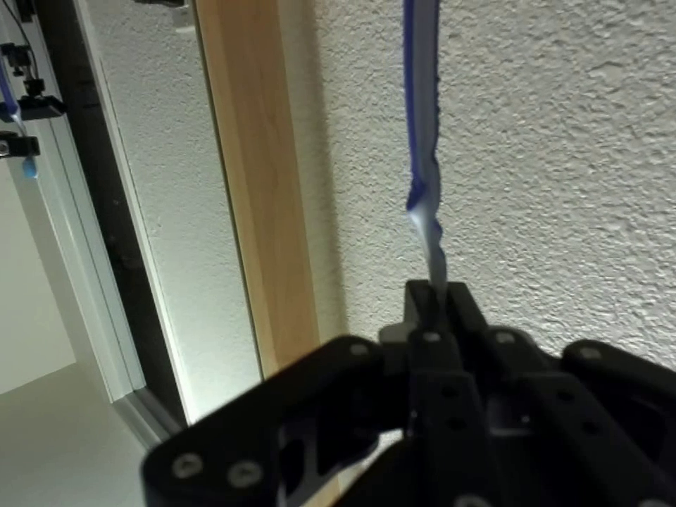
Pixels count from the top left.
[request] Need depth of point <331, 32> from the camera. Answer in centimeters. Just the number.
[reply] 42.2
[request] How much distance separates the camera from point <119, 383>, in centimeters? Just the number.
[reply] 200.0
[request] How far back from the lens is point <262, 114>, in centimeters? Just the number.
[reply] 42.4
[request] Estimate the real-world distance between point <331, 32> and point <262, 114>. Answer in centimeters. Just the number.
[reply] 8.7
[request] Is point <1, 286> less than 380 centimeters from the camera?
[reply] yep
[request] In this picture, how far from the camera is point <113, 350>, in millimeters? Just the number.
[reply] 1962
